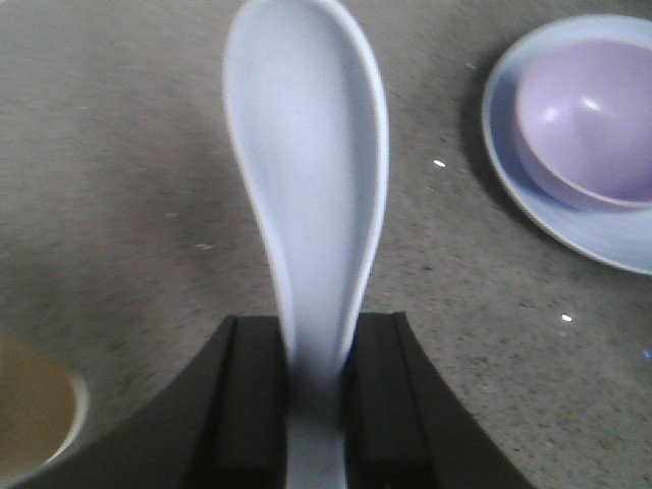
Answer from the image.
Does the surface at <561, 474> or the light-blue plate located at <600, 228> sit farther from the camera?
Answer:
That would be the light-blue plate located at <600, 228>.
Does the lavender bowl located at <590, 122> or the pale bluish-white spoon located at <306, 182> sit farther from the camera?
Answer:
That would be the lavender bowl.
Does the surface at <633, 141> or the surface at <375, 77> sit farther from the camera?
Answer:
That would be the surface at <633, 141>.
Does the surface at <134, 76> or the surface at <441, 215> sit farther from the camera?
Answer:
That would be the surface at <134, 76>.
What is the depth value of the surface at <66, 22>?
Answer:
Roughly 462 millimetres.
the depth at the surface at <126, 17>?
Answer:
Roughly 465 millimetres.
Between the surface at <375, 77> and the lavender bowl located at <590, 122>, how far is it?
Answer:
approx 353 millimetres
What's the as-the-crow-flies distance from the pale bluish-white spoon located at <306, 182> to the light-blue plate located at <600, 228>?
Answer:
That's roughly 316 millimetres.
